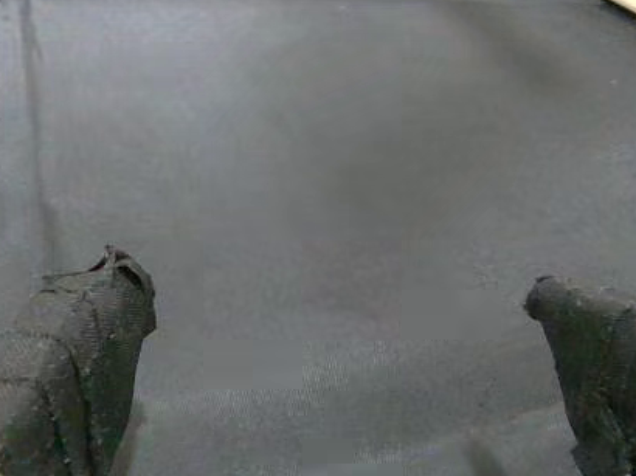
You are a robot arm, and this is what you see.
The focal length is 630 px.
Q1. which of point (163, 475) and point (53, 410) does the camera see from farther away
A1. point (163, 475)

Q2. Which of point (622, 465) and point (267, 73) is at the front, depth-wise?
A2. point (622, 465)

Q3. How far away from the viewer does point (53, 344) sit?
A3. 7.1 centimetres

